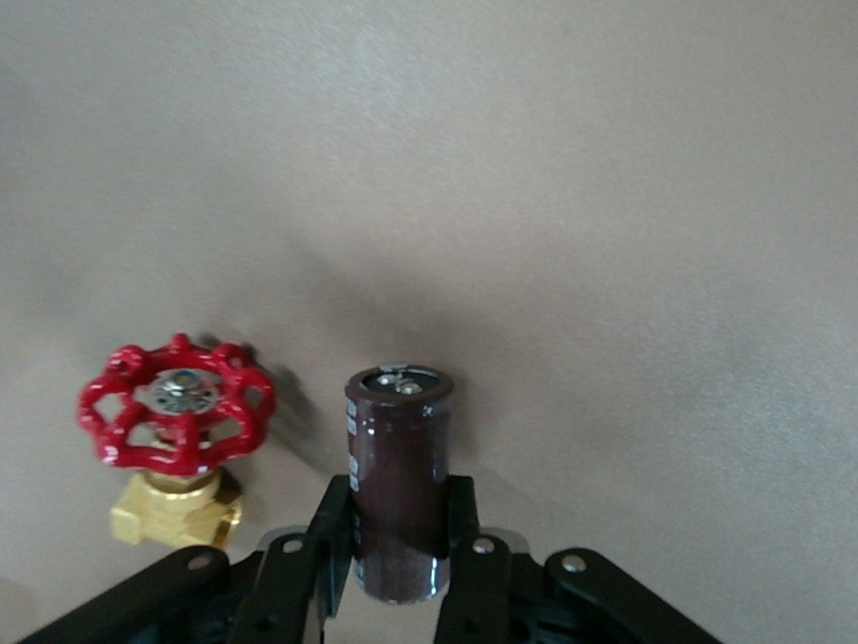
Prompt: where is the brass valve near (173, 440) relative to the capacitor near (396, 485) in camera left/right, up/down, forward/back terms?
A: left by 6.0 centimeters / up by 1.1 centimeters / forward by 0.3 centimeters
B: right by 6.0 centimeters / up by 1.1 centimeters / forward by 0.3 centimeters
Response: A

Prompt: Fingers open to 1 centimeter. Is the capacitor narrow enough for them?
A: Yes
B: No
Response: B

